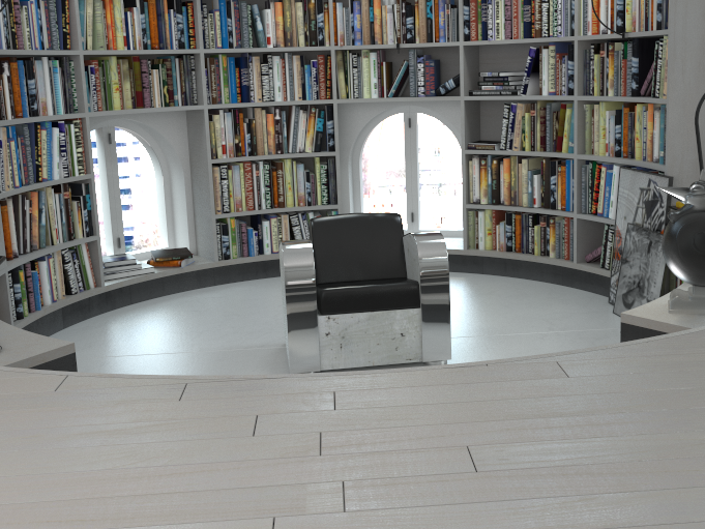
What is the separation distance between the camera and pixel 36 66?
5.46m

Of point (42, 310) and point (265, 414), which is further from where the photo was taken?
point (42, 310)

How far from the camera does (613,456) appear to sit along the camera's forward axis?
191cm

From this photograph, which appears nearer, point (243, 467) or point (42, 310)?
point (243, 467)

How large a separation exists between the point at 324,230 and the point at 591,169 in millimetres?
1973

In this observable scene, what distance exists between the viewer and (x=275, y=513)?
68.7 inches

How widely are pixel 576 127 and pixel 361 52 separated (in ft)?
5.59

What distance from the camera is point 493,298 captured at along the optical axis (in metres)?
5.94

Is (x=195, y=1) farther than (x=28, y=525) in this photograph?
Yes

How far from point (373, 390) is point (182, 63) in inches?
177

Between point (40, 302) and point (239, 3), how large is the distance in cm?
246

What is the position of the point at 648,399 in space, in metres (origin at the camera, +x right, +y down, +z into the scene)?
(0.72, 0.33, 2.21)

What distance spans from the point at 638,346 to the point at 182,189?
4.73 m

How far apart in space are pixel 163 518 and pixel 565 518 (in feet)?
2.45

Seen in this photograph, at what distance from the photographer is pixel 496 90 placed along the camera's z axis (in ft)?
20.6

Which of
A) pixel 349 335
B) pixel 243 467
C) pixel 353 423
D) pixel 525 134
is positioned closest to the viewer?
pixel 243 467

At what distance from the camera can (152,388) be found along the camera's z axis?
247 centimetres

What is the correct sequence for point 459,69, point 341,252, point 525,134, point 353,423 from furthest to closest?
1. point 459,69
2. point 525,134
3. point 341,252
4. point 353,423

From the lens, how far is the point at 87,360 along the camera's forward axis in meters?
5.05

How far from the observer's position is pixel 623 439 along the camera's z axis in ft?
6.51

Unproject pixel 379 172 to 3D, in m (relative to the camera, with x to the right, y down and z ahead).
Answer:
(0.91, -3.09, 30.72)

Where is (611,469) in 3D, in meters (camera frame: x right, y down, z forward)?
(0.53, 0.42, 1.85)

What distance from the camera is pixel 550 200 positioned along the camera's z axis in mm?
6210
